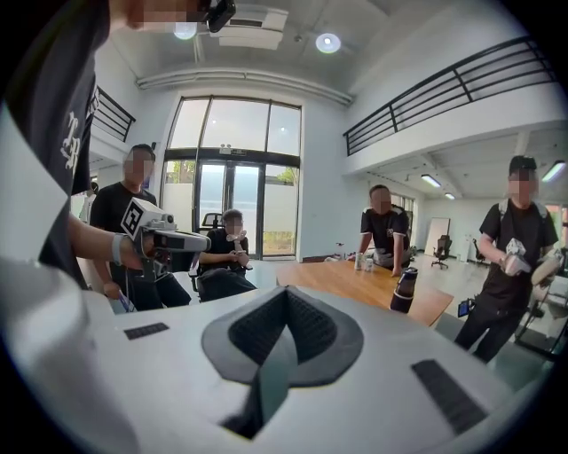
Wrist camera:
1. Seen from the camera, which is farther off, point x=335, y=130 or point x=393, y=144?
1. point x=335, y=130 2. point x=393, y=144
1. point x=335, y=130
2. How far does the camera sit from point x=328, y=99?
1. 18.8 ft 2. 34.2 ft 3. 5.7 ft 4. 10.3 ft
4. 10.3 ft
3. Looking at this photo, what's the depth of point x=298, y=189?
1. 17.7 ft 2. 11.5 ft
2. 11.5 ft
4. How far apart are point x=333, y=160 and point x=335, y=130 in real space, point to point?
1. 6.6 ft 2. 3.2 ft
2. 3.2 ft
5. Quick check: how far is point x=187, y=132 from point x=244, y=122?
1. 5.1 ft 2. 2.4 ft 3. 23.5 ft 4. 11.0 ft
1. 5.1 ft
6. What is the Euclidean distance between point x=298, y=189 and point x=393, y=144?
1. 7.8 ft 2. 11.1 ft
1. 7.8 ft
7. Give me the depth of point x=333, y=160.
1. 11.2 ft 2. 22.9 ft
1. 11.2 ft
